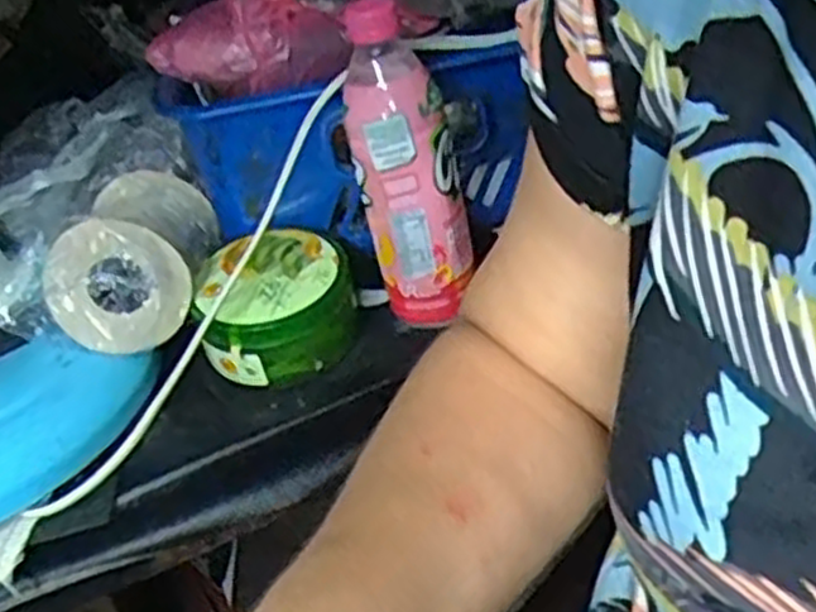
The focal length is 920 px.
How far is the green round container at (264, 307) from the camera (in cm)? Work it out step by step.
Endpoints: (191, 310), (358, 310)
Real span ≈ 11.0 cm
Span in pixels = 358 − 191 = 167 px
Distance from the camera = focal length × real span ÷ span in pixels = 920 × 11.0 ÷ 167 = 60.6 cm
